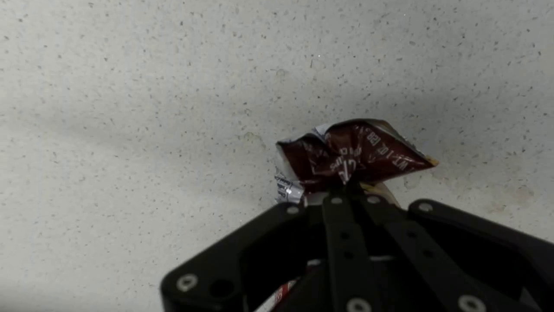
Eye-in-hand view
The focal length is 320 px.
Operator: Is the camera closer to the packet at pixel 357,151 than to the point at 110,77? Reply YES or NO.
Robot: YES
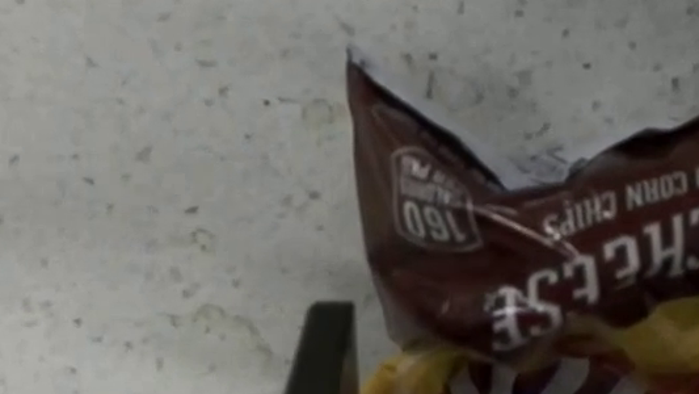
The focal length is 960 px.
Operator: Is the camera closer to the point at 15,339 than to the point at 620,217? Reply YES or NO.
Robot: NO
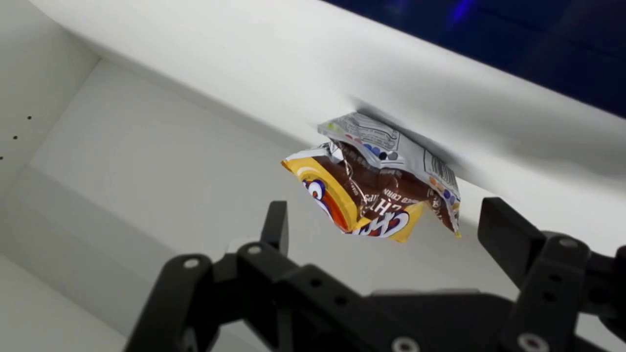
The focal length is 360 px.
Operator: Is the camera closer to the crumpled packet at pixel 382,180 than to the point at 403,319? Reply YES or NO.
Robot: NO
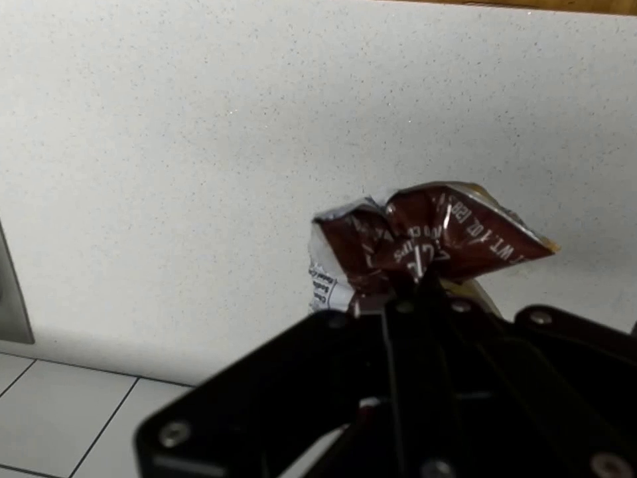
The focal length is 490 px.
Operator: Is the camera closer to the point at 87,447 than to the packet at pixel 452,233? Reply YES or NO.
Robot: NO
